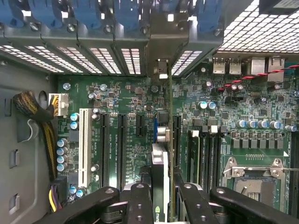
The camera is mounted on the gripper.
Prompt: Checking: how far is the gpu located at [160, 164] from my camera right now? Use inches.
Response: 4.9 in.

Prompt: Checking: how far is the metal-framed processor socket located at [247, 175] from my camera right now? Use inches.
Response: 8.4 in.

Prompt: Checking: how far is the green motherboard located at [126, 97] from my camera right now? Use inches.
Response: 8.3 in.

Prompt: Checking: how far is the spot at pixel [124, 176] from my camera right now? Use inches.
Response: 8.3 in.

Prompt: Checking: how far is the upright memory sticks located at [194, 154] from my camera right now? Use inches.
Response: 7.7 in.

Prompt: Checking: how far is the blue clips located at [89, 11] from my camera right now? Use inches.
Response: 3.4 in.

